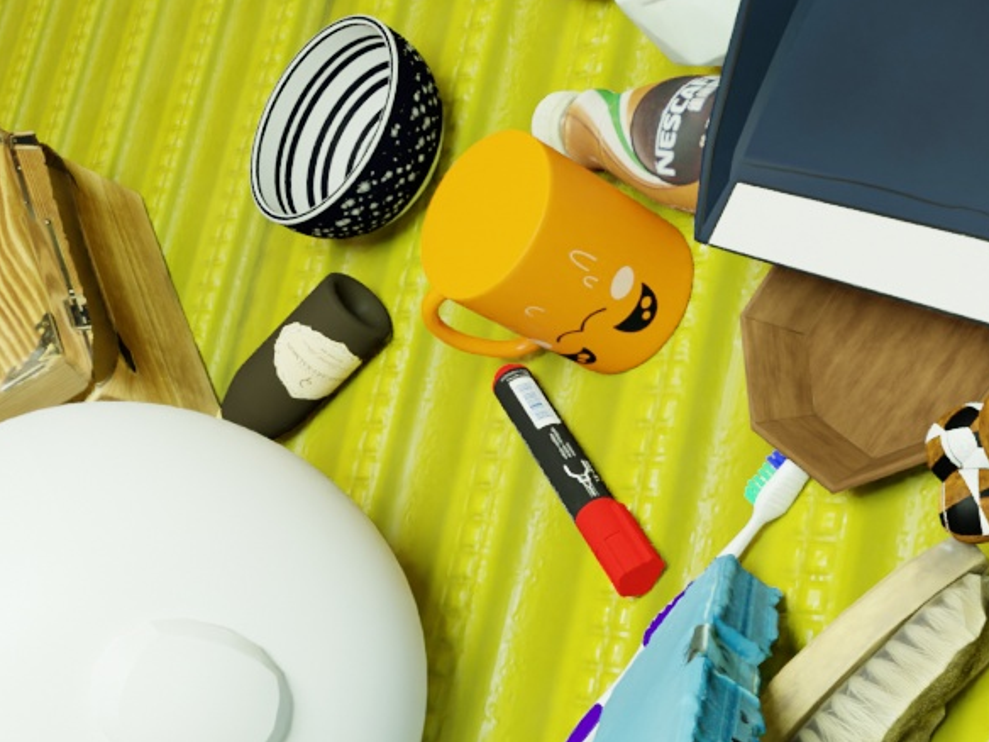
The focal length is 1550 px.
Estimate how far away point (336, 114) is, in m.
0.814
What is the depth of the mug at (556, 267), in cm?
69.6
